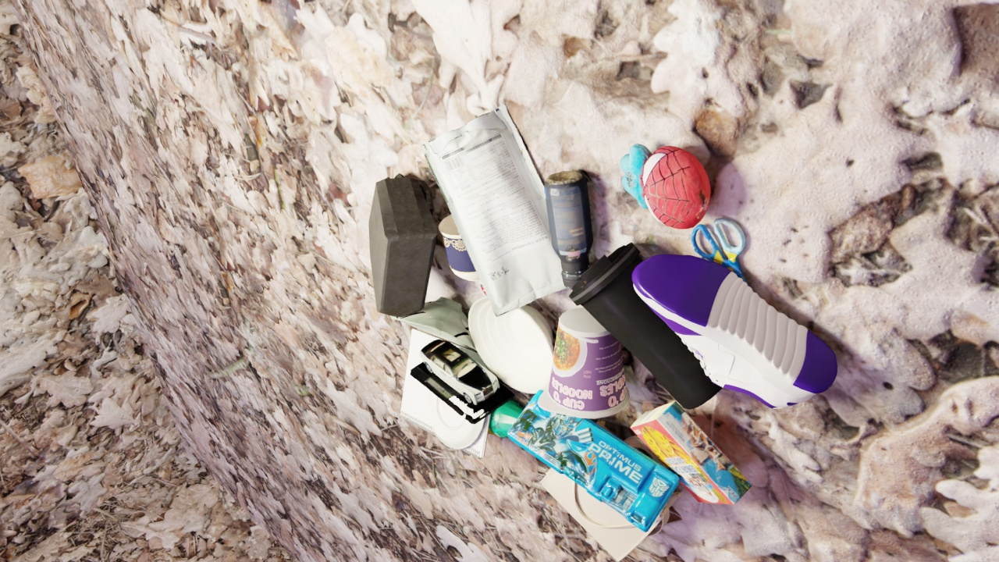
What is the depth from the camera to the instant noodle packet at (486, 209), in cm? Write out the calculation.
Opposite edges: (466, 124), (538, 299)
Physical size across the line of sight ≈ 26.5 cm
Size in the image = √((538 - 466)² + (299 - 124)²) = 189 px
Focal length ≈ 720 px
Depth = focal length × physical size / size in the image = 720 × 26.5 / 189 = 101.0 cm
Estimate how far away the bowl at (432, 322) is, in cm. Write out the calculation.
Opposite edges: (397, 318), (475, 349)
Physical size across the line of sight ≈ 14.5 cm
Size in the image = √((475 - 397)² + (349 - 318)²) = 84 px
Depth = focal length × physical size / size in the image = 720 × 14.5 / 84 = 124.3 cm
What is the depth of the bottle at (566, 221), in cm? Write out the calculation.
Opposite edges: (562, 171), (571, 288)
Physical size across the line of sight ≈ 15.6 cm
Size in the image = √((571 - 562)² + (288 - 171)²) = 117 px
Depth = focal length × physical size / size in the image = 720 × 15.6 / 117 = 96.0 cm
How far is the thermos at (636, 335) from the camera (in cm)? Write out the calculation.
Opposite edges: (602, 256), (692, 408)
Physical size across the line of sight ≈ 22.5 cm
Size in the image = √((692 - 602)² + (408 - 256)²) = 177 px
Depth = focal length × physical size / size in the image = 720 × 22.5 / 177 = 91.5 cm
